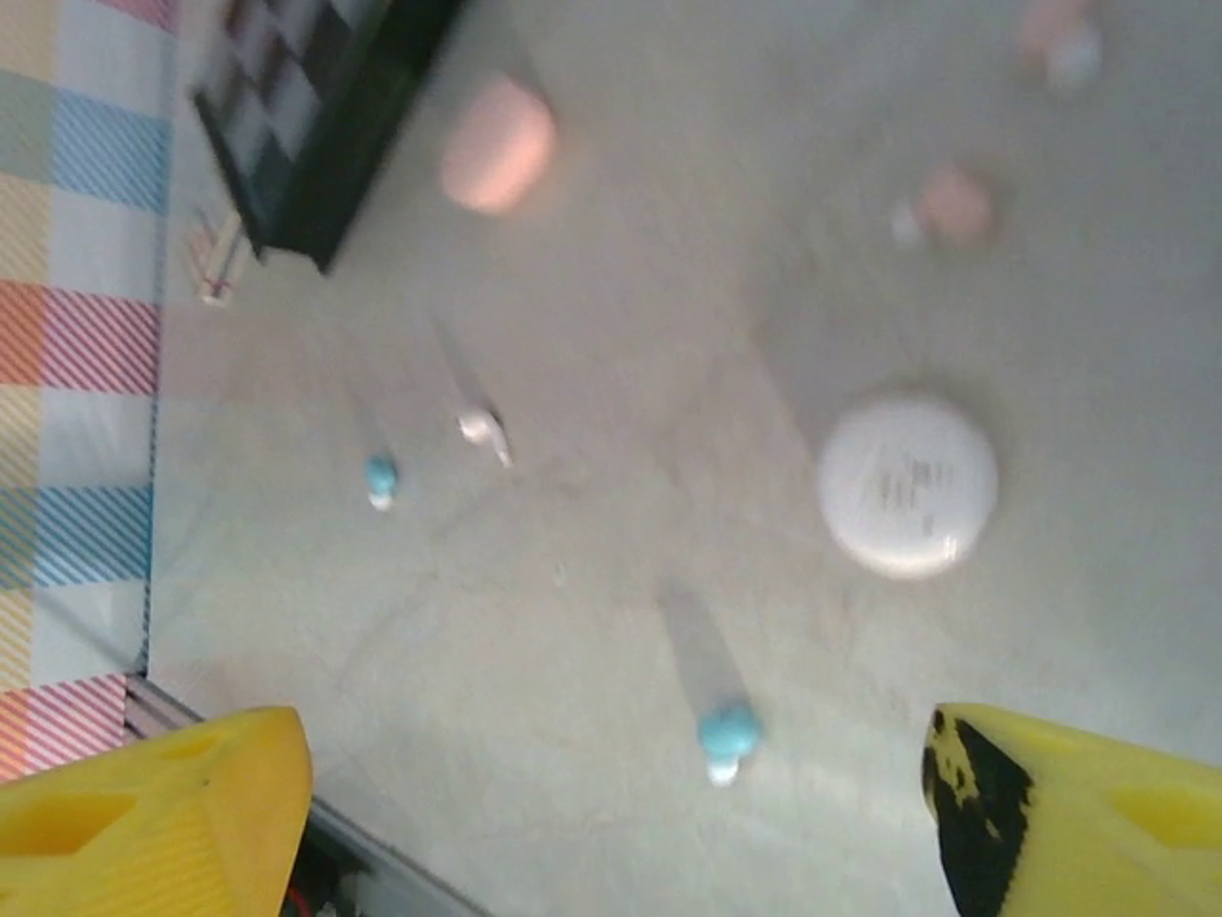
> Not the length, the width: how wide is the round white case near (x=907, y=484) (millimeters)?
About 49 mm
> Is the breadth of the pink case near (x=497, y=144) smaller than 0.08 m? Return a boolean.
True
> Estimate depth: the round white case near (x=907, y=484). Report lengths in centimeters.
About 20.7 cm
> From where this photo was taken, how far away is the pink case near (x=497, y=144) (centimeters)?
About 31.9 cm
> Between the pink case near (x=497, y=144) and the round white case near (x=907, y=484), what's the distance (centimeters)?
About 22.2 cm
